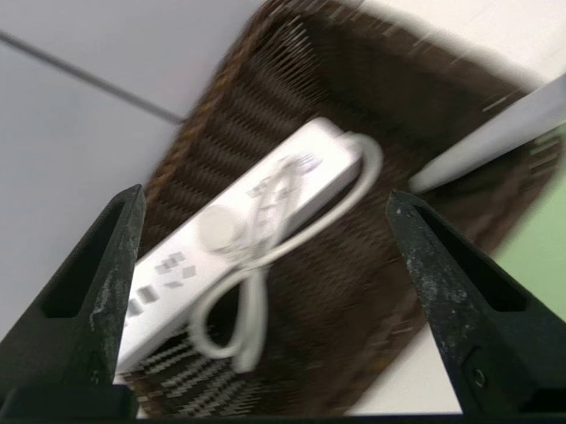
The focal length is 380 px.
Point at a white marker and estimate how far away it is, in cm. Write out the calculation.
Pixel: (503, 136)
Endpoints: (503, 110), (523, 143)
Span in pixels = sqrt((523 - 503)**2 + (143 - 110)**2) = 39 px
Actual span ~ 1.7 cm
Distance = focal length * actual span / span in pixels = 380 * 1.7 / 39 = 16.6 cm
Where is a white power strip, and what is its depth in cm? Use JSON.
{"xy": [227, 229], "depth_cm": 26.0}
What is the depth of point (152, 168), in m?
0.289
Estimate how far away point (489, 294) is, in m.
0.084
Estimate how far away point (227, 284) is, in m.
0.257
